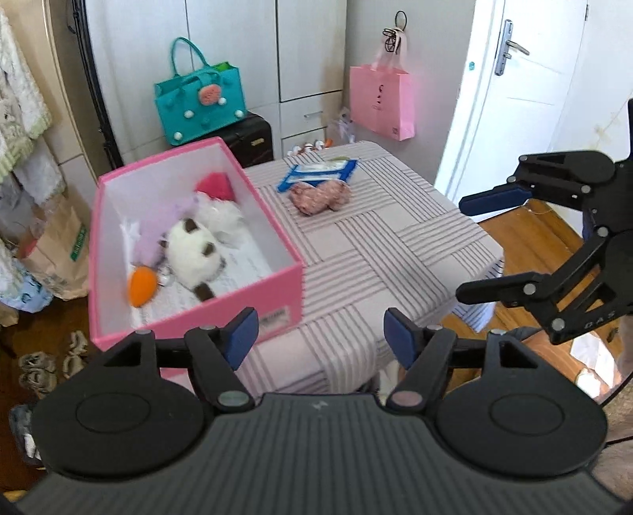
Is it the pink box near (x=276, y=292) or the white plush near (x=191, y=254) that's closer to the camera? The pink box
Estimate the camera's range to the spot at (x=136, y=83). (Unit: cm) 78 cm
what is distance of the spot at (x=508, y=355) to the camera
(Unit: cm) 8 cm
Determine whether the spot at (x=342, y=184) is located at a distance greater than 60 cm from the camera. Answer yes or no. No
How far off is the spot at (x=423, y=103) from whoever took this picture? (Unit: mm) 928 mm
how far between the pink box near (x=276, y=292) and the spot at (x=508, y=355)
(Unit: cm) 21 cm
